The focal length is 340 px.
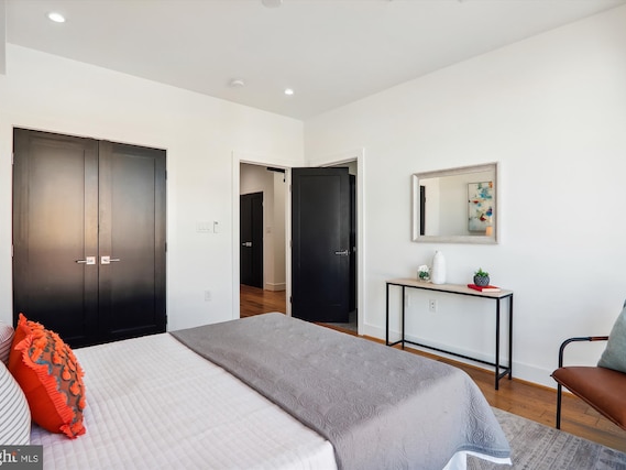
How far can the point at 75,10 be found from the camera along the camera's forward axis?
2.47m

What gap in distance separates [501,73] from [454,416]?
2.85m

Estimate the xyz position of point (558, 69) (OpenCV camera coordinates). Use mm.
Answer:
(1905, -1281, 2634)

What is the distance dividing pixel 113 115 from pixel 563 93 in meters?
3.97

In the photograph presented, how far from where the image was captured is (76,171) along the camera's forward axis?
3228mm

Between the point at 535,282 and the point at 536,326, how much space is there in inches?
14.1

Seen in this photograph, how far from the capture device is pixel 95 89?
332 centimetres

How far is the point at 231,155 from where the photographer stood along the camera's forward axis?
425 cm

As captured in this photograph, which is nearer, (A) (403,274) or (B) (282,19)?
(B) (282,19)

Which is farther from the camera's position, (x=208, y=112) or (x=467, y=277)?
(x=208, y=112)

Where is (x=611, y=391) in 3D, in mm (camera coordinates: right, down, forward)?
(1465, 768, 1662)

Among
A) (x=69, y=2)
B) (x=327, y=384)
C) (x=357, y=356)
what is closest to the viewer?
(x=327, y=384)

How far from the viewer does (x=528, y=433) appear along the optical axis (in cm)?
206

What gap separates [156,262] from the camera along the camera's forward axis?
368 cm

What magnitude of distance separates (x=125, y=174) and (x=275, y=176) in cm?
385

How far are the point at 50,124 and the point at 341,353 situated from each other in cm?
320

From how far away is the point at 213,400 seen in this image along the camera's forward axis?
4.29ft

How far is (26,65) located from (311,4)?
8.24 feet

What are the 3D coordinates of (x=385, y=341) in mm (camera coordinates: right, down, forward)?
(803, 1178, 3781)

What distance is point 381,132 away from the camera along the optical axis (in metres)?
3.92

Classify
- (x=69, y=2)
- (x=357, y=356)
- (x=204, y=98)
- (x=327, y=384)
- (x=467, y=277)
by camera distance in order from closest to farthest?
(x=327, y=384) < (x=357, y=356) < (x=69, y=2) < (x=467, y=277) < (x=204, y=98)

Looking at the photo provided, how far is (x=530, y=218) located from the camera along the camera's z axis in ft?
9.15

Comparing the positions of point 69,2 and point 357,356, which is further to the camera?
point 69,2
